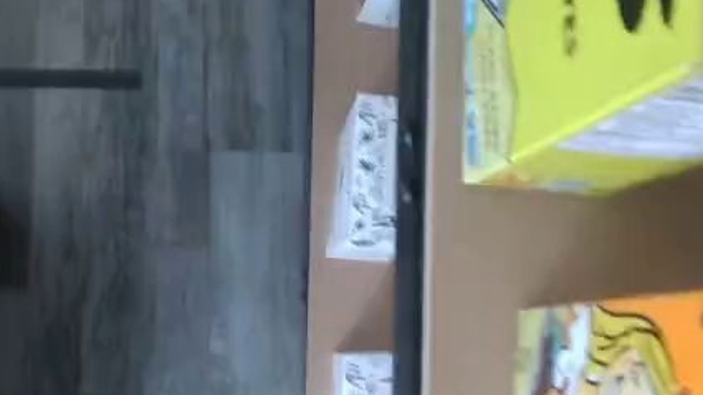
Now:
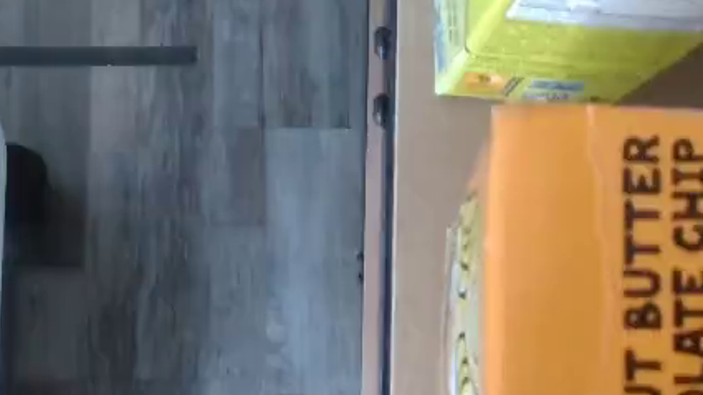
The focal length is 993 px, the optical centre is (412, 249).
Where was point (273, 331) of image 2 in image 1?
[217, 347]
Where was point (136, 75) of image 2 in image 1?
[81, 97]
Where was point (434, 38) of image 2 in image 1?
[464, 137]
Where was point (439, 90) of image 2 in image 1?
[467, 179]
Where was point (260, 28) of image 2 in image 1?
[205, 54]
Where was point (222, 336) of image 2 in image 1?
[167, 353]
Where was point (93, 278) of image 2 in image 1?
[37, 296]
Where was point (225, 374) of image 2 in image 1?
[170, 390]
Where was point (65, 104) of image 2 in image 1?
[9, 125]
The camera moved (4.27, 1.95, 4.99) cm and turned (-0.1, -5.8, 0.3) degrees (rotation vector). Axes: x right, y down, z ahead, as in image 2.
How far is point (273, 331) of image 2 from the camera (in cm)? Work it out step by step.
Same point in image 1: (217, 347)
Lens distortion: small
With the camera's turn undone = (217, 347) rotated by (0.1, 5.8, -0.3) degrees = (320, 345)
Shift in x = 320 − 273 = 47 px
Pixels from centre = 320 − 412 = -92 px
Depth = (focal length × move right − pixels from centre × move ahead) / shift = (993 × 4.27 − (-92) × 4.99) / 47 = (4240.11 − (-459.08)) / 47 = 4699.19 / 47 = 100.0 cm
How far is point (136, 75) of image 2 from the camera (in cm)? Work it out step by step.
Same point in image 1: (81, 97)
Lens distortion: small
With the camera's turn undone = (81, 97) rotated by (0.1, 5.8, -0.3) degrees = (189, 101)
Shift in x = 189 − 136 = 53 px
Pixels from centre = 189 − 412 = -223 px
Depth = (focal length × move right − pixels from centre × move ahead) / shift = (993 × 4.27 − (-223) × 4.99) / 53 = (4240.11 − (-1112.77)) / 53 = 5352.88 / 53 = 101.0 cm
